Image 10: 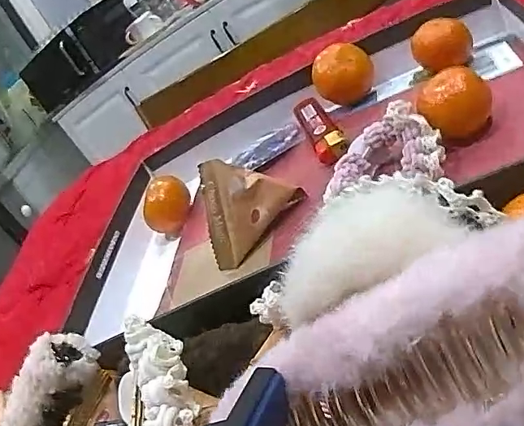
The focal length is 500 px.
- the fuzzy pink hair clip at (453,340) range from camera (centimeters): 8.7
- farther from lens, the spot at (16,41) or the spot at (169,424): spot at (16,41)
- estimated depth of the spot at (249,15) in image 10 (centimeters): 169.1
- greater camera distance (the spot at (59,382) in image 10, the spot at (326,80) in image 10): spot at (326,80) in image 10
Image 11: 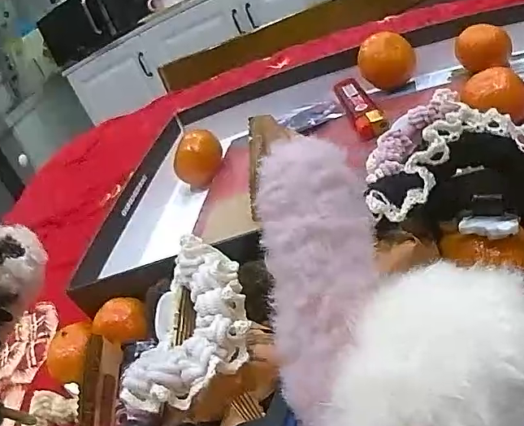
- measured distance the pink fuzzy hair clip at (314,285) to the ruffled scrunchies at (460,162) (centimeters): 7.2
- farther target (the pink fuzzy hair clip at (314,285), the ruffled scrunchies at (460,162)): ruffled scrunchies
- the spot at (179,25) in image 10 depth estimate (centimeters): 176.3
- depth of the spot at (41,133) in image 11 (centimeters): 214.0
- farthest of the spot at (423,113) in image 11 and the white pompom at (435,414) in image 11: spot at (423,113) in image 11
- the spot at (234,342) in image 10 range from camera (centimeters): 18.6
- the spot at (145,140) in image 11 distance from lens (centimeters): 56.0
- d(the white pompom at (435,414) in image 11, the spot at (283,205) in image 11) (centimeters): 5.4
